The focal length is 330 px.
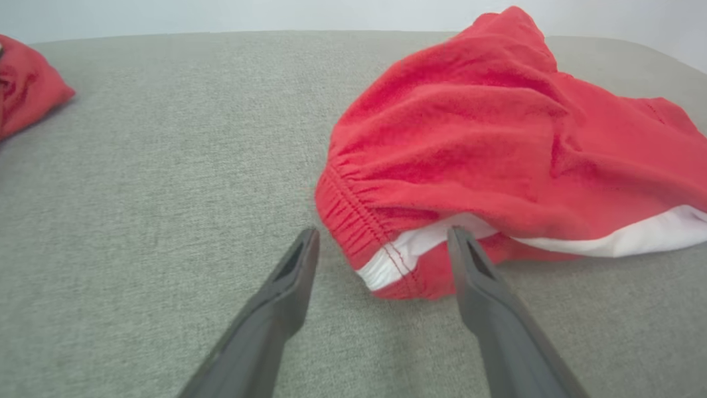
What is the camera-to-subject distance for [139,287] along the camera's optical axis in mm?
147

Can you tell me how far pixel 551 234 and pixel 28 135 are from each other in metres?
0.314

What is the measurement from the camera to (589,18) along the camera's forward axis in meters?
0.696

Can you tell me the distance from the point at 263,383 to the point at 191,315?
8.8 cm

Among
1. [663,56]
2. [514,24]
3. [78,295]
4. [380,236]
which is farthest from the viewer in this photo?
[663,56]

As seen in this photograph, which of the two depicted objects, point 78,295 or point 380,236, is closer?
point 380,236

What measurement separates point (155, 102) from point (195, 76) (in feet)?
0.160

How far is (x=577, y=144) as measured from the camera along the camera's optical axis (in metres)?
0.195

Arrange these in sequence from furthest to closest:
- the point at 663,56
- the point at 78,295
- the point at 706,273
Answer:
the point at 663,56 > the point at 706,273 > the point at 78,295

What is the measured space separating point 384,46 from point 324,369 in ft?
1.090

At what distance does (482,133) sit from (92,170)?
21.4 centimetres

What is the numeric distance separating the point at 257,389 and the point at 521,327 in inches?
2.29

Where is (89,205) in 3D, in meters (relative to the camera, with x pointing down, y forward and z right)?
(0.004, 0.177, -0.137)

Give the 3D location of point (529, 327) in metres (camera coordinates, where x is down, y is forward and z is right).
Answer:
(0.028, 0.065, 0.039)

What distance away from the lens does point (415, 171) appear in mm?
140

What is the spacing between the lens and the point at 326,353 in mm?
132

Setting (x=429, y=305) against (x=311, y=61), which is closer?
(x=429, y=305)

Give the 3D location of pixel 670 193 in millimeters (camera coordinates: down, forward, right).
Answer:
(-4, 182, 200)

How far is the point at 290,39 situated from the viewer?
364 mm

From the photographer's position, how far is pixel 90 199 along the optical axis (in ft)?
0.589

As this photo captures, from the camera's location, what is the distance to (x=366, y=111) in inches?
6.84

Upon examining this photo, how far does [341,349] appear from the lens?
0.133 metres

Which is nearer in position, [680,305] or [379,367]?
[379,367]
